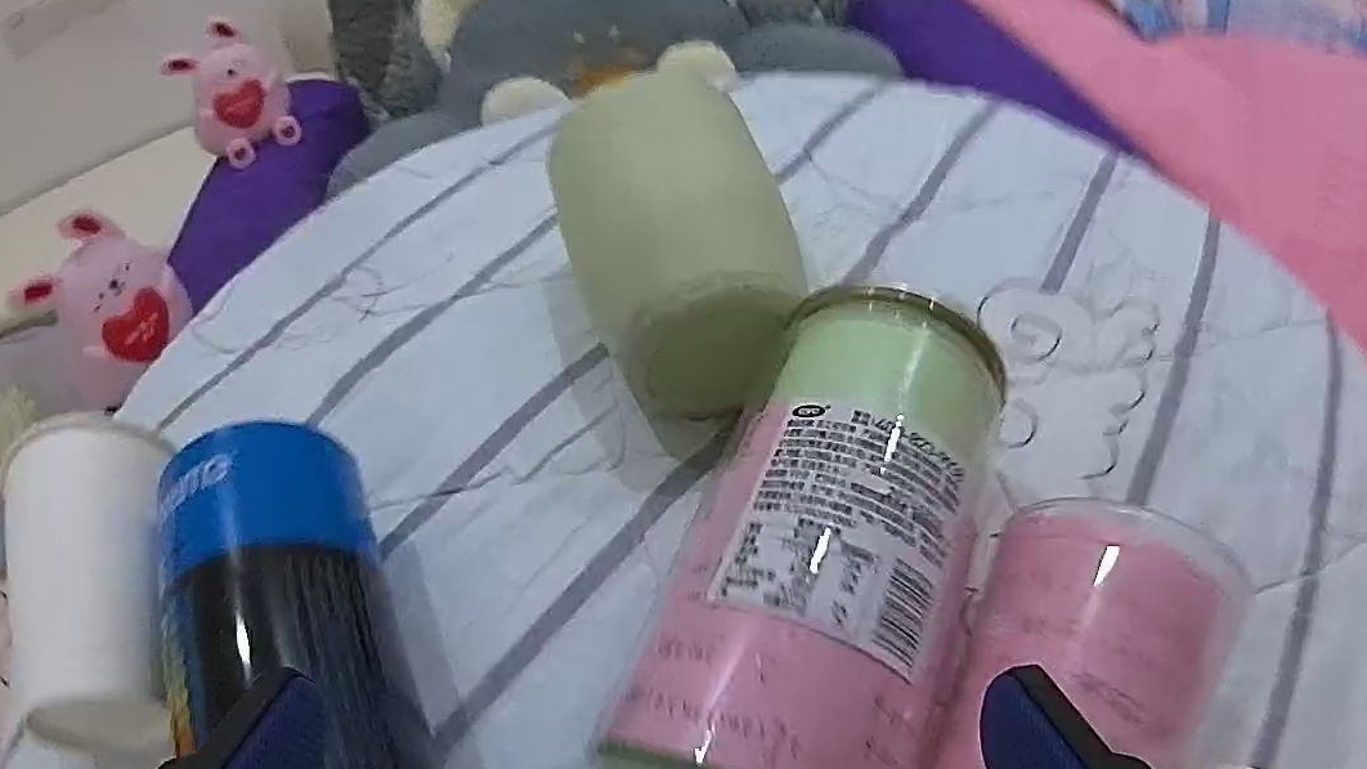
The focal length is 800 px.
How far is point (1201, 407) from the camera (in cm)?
22.8
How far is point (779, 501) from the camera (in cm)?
15.9
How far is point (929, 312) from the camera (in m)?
0.19
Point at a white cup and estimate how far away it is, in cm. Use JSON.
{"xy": [75, 477], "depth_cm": 18.8}
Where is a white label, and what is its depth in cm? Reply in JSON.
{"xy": [847, 523], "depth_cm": 15.2}
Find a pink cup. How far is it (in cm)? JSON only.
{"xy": [1119, 599], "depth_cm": 13.8}
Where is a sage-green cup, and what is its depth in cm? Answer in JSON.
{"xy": [682, 250], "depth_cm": 22.1}
